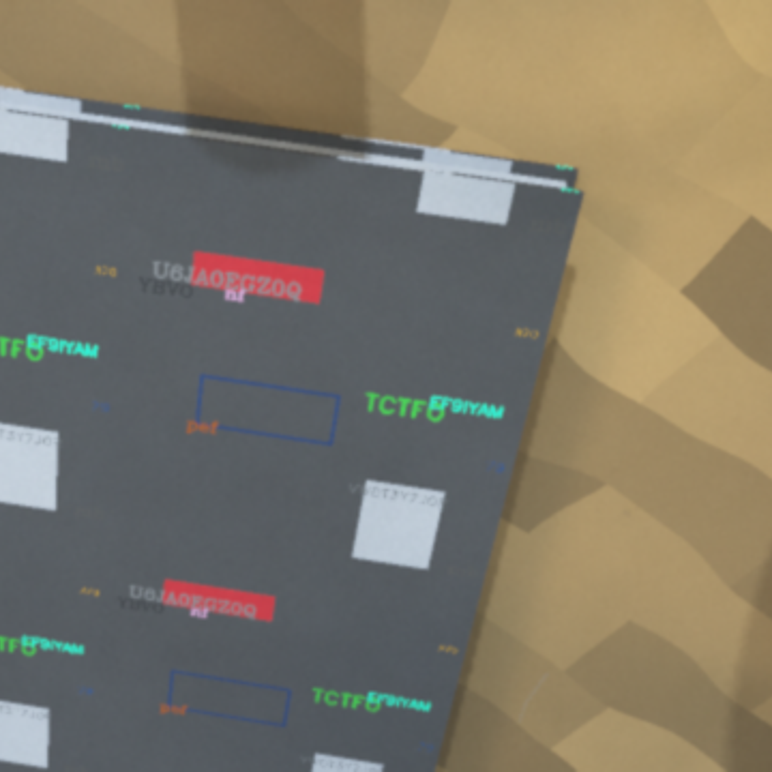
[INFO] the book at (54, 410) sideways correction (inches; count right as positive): -1.3
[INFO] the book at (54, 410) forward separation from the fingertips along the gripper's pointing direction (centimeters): 8.3
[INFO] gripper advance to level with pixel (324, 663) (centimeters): 7.5
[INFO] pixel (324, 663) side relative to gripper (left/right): right
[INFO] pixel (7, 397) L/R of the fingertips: left
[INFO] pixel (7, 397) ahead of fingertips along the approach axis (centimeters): 8.4
